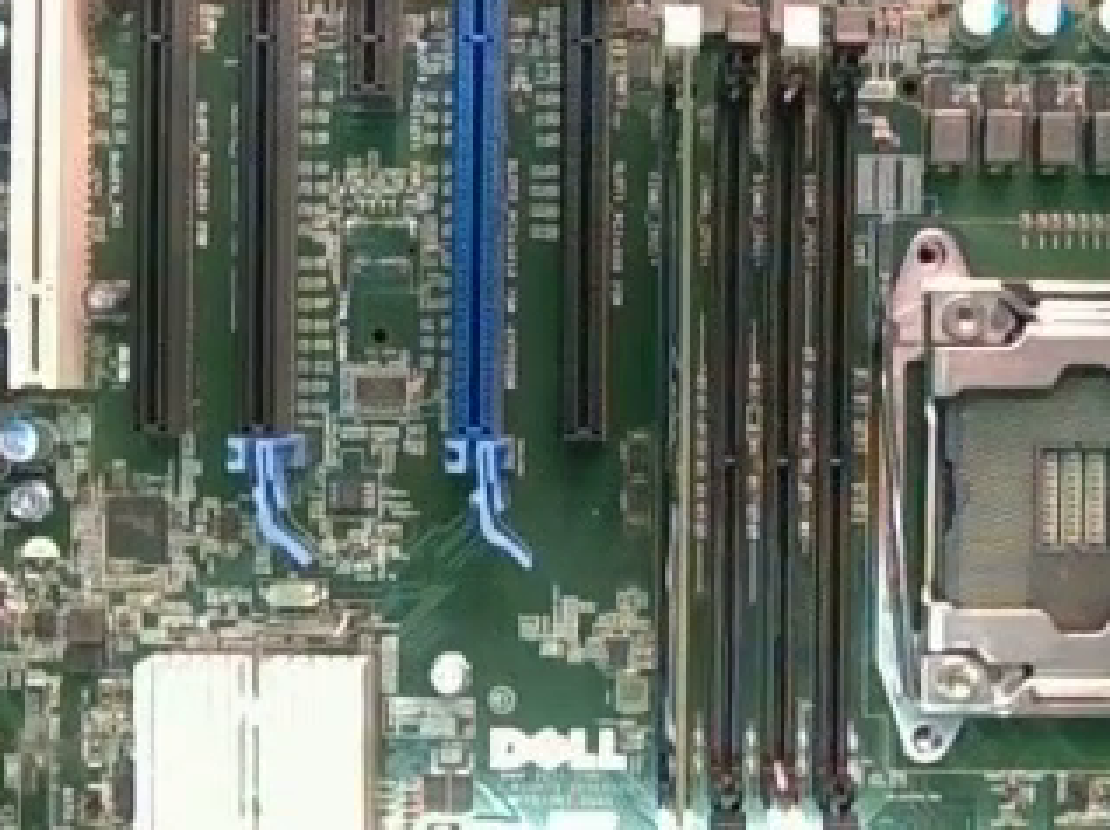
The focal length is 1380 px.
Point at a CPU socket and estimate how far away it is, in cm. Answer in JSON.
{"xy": [1080, 527], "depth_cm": 26.9}
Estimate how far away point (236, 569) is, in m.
0.27
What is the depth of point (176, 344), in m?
0.27
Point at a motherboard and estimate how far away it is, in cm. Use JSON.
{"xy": [677, 316], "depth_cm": 26.9}
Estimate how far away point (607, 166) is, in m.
0.27
